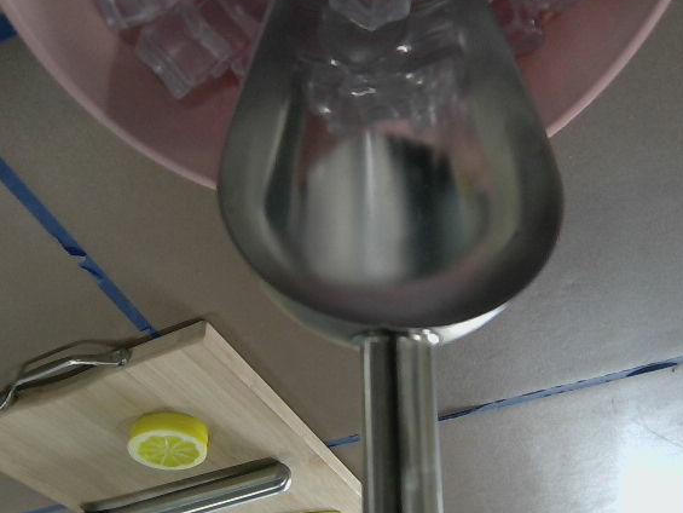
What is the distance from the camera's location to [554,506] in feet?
2.028

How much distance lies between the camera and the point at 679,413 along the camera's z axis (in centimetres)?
50.2

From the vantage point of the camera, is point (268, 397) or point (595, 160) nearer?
point (595, 160)

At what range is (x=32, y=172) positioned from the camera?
0.305 metres

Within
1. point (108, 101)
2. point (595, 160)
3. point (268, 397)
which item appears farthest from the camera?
point (268, 397)

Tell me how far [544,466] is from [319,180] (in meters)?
0.521

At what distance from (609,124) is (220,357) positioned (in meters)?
0.287

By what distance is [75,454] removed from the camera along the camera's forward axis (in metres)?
0.462

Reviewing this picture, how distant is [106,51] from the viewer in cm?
18.8

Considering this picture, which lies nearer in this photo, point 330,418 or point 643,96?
point 643,96

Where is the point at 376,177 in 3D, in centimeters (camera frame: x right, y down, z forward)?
(0.9, -1.9, 13.7)

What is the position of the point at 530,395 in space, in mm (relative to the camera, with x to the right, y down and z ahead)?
(160, 117, 471)

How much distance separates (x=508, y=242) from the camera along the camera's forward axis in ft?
0.452

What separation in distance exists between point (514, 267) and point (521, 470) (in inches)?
19.27

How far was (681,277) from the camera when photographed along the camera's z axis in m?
0.386

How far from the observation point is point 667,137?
311mm

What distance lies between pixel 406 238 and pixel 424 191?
0.042 feet

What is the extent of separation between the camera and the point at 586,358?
1.448 ft

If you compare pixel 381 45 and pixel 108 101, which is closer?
pixel 381 45

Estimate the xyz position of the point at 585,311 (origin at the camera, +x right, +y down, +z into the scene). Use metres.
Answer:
(0.178, 0.040, 0.404)

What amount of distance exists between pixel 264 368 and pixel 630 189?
0.281 m

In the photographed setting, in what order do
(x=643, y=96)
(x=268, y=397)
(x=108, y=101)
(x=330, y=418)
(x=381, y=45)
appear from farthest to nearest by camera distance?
(x=330, y=418), (x=268, y=397), (x=643, y=96), (x=108, y=101), (x=381, y=45)

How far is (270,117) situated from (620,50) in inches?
4.52
